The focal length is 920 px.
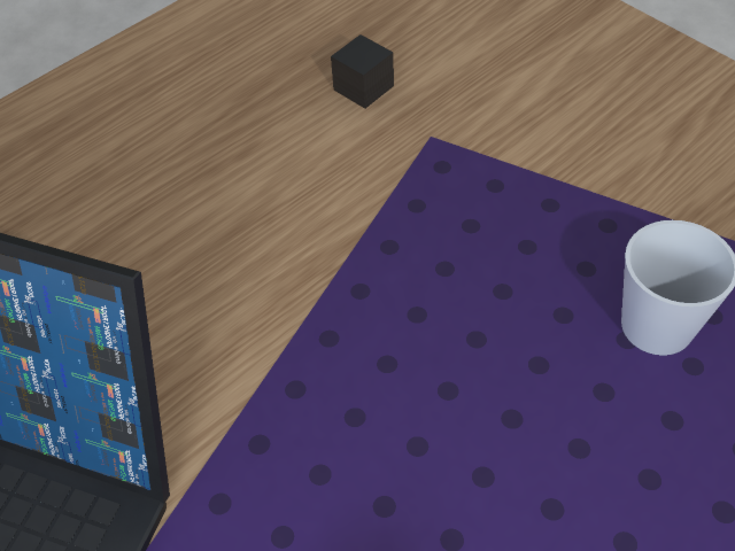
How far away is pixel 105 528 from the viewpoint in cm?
61.0

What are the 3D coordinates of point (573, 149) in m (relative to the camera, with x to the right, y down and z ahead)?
(0.182, -0.111, 0.818)

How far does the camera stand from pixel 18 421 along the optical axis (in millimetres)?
621

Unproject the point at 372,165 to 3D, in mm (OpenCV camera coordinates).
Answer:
(5, -97, 816)

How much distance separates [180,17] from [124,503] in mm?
538

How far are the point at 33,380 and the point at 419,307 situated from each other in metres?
0.291

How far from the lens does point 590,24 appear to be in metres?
0.921

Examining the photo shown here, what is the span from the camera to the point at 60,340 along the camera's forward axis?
1.812 ft

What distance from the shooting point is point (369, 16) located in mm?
942

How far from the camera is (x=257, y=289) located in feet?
2.423

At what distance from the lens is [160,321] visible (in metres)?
0.723

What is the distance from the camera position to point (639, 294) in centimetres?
63.7

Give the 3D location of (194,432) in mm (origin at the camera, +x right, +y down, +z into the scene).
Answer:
(-125, 113, 664)

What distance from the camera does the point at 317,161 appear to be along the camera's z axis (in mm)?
822
